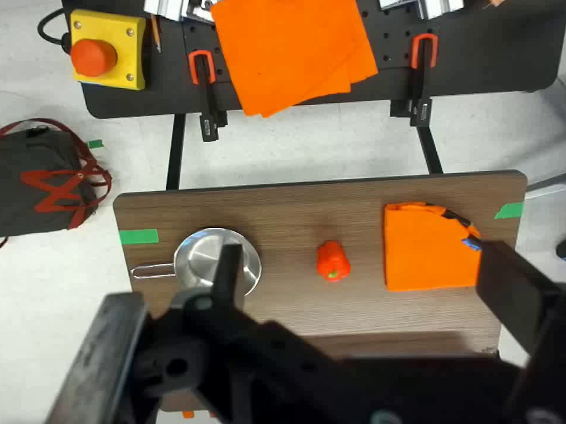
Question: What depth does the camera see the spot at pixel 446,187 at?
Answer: around 0.654 meters

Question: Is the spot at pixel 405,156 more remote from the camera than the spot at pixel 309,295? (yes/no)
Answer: yes

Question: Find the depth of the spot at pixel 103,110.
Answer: around 0.595 meters

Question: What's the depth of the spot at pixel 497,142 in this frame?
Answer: around 1.328 meters

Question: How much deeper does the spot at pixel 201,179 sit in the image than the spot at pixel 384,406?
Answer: around 1.309 meters

